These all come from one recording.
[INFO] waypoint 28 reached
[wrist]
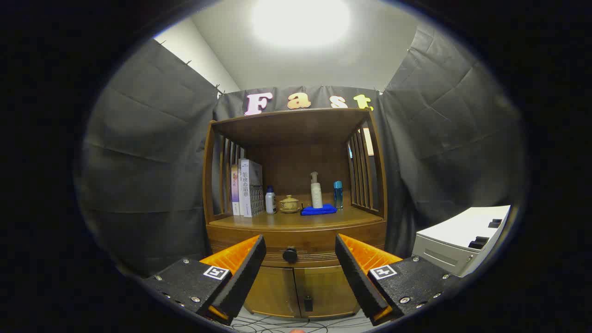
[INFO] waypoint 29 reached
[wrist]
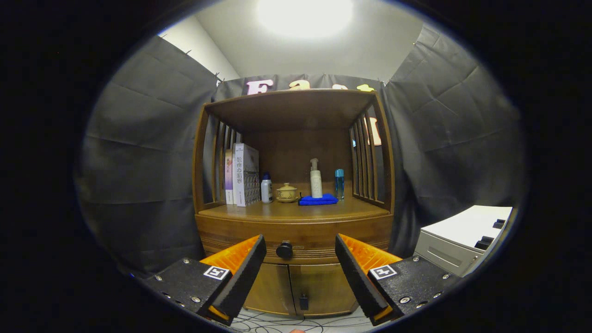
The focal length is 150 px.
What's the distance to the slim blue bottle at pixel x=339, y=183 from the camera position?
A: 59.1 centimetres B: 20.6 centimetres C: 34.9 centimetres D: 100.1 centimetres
A
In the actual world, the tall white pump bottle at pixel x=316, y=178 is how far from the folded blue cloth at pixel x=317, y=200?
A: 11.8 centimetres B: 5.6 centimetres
A
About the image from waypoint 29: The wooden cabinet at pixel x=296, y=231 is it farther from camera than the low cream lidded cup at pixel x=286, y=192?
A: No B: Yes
A
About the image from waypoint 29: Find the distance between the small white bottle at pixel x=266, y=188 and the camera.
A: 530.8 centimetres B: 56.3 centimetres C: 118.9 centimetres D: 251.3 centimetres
B
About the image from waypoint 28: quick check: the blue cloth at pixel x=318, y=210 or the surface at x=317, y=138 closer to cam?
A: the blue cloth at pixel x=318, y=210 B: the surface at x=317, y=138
A
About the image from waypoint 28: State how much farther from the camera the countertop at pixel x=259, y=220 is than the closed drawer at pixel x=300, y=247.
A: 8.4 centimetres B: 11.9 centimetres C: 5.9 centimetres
B
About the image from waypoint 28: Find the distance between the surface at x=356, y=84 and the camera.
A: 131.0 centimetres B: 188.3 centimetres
B
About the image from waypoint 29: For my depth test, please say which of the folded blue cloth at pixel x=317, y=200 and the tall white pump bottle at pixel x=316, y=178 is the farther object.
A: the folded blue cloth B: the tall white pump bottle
B
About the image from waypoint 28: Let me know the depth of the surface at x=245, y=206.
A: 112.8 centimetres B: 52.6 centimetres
B
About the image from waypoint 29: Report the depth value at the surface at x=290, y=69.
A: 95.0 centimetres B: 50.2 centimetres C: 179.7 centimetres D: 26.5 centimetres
C
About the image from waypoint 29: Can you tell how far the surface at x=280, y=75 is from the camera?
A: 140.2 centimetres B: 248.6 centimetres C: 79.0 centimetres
A
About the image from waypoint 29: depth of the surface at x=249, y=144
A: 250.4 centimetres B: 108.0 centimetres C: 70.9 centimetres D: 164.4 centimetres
C
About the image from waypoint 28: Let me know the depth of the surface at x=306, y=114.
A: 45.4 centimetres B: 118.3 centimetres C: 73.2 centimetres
A
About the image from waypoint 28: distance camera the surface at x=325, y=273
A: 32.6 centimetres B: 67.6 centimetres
A
